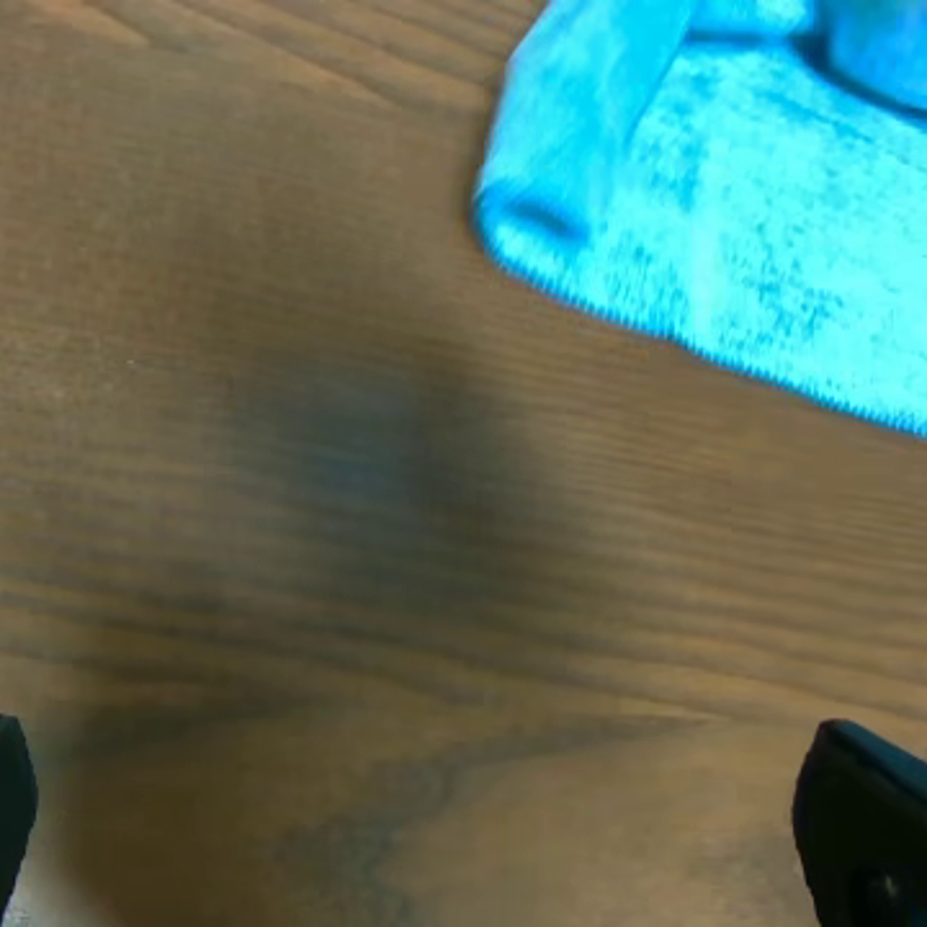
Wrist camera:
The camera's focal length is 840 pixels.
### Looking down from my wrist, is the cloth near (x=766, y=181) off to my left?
no

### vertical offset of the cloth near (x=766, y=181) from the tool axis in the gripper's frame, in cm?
3.2 centimetres up

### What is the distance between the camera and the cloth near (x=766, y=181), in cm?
29.5 centimetres

